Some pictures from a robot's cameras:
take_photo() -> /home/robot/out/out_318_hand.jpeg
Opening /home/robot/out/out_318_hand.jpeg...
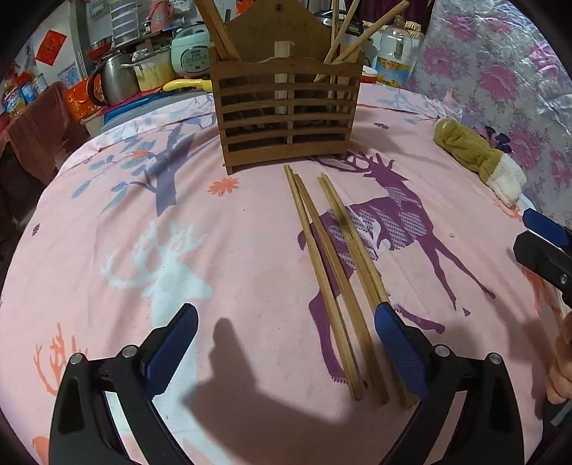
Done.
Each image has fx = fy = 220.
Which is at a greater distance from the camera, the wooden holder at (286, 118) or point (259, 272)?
the wooden holder at (286, 118)
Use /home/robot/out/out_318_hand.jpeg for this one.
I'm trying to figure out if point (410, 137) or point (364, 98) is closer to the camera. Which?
point (410, 137)
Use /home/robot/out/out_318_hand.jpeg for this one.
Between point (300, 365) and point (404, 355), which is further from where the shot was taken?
point (300, 365)
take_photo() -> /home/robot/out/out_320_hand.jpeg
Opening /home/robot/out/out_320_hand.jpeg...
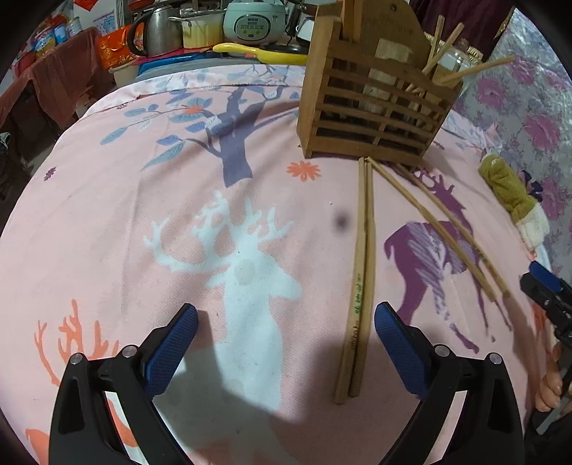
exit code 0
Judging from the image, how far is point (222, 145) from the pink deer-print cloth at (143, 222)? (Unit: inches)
approximately 4.1 inches
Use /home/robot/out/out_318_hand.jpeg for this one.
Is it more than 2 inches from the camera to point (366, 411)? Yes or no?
yes
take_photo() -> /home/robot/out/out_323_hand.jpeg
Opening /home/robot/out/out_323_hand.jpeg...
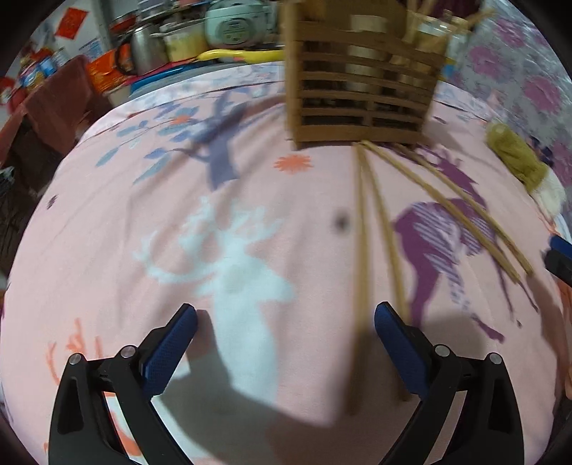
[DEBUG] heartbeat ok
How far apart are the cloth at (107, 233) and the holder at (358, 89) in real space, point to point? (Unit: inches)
approximately 9.4 inches
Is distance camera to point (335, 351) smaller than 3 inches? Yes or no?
no
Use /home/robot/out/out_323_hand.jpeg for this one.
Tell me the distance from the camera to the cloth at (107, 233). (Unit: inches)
approximately 5.3 inches
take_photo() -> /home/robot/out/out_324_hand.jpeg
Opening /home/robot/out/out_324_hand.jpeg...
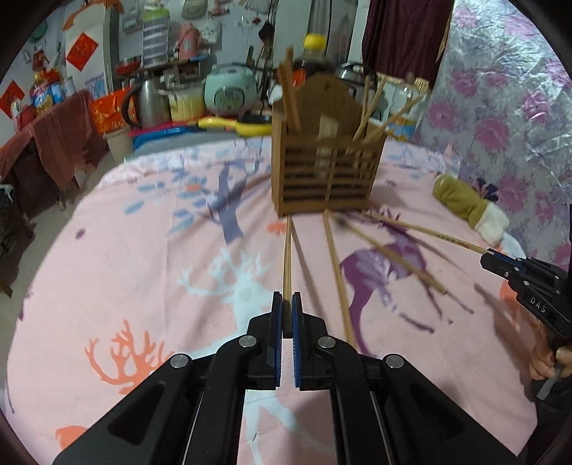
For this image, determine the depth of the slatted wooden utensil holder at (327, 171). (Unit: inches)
approximately 10.7 inches
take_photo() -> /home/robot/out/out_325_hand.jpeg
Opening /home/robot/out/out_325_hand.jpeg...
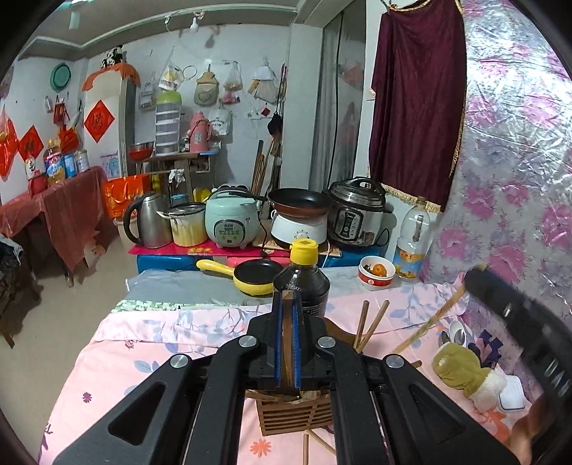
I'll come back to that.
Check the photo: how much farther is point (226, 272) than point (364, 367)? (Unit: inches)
approximately 23.0 inches
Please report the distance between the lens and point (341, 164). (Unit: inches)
approximately 84.1 inches
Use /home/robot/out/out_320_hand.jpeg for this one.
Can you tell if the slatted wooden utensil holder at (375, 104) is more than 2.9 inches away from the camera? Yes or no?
yes
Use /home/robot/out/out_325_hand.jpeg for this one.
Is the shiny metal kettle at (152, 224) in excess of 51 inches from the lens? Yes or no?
no
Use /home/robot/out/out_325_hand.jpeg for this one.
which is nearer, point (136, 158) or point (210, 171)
point (136, 158)
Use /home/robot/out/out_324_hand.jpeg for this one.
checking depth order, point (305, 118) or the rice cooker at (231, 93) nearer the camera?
point (305, 118)
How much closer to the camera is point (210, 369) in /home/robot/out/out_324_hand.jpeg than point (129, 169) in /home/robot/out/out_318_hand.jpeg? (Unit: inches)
6.3 inches
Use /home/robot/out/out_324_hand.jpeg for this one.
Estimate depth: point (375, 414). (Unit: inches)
approximately 1.7 inches
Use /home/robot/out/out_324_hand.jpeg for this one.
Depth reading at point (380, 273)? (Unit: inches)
approximately 9.5 inches
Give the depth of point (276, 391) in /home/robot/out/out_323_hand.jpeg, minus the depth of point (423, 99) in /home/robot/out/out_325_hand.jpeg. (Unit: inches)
-19.3 inches
